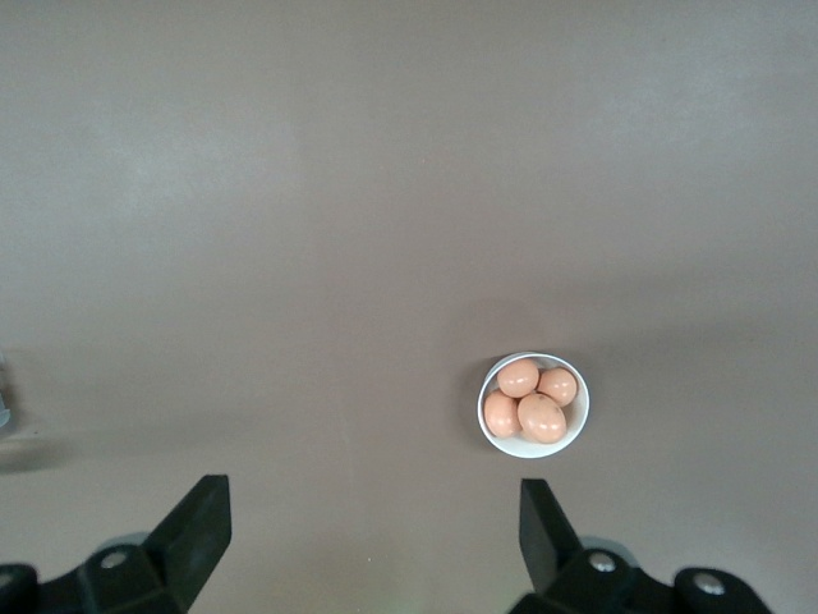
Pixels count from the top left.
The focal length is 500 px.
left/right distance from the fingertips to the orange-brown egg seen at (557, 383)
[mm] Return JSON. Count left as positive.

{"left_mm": -167}

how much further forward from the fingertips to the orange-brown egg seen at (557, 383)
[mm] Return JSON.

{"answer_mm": 348}

